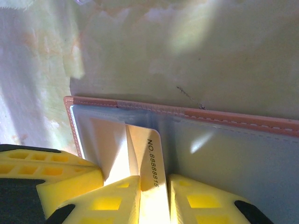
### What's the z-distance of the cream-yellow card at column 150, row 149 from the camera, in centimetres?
Approximately 8.2 cm.

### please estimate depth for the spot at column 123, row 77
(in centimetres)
Approximately 9.5 cm.

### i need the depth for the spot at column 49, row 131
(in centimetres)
Approximately 19.6 cm.

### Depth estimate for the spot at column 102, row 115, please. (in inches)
Approximately 4.0 in.

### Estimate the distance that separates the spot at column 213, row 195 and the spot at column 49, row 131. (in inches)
Approximately 7.3 in.

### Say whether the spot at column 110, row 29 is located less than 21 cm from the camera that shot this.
Yes.

